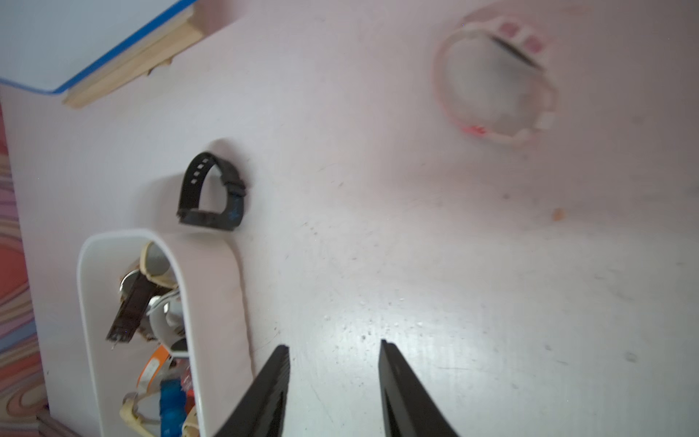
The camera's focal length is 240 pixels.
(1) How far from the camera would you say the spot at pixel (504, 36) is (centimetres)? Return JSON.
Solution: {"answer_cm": 13.5}
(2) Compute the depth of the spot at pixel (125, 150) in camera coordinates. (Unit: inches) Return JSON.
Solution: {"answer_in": 12.0}
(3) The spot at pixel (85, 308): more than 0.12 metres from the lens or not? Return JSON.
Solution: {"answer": true}
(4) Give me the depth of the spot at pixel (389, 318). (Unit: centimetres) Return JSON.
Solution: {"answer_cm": 18.3}
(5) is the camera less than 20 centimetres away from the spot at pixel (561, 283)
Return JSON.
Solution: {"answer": true}
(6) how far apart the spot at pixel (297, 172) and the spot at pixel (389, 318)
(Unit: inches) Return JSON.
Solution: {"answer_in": 5.1}
